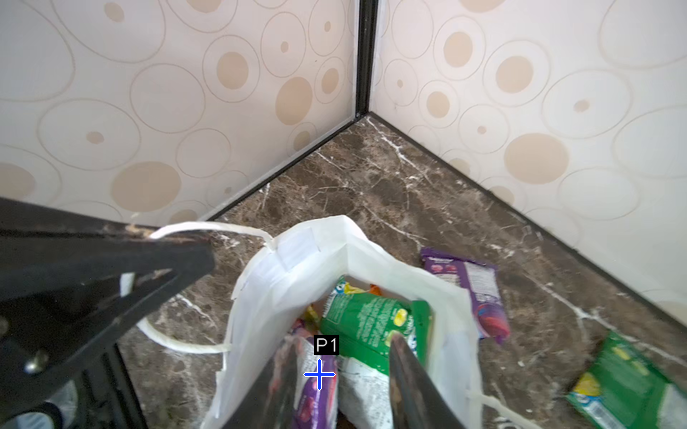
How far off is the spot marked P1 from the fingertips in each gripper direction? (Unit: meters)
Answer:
left 0.018 m / down 0.116 m / forward 0.060 m
